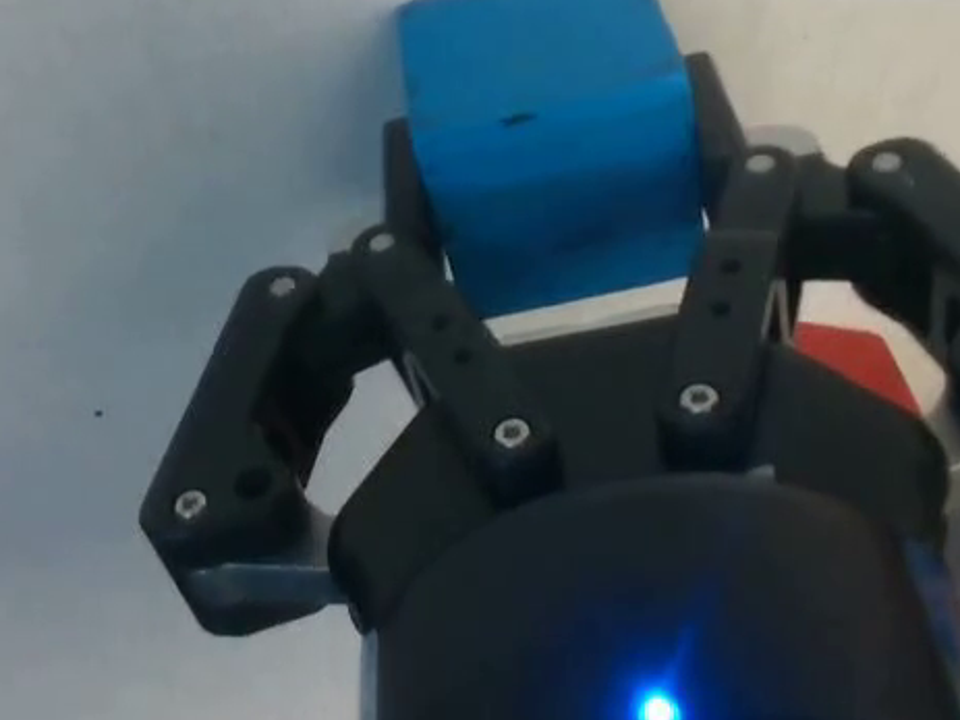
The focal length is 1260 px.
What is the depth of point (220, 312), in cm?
31.9
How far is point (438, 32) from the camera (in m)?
0.25
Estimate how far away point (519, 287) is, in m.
0.25
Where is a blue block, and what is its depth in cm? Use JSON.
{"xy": [548, 81], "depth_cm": 22.8}
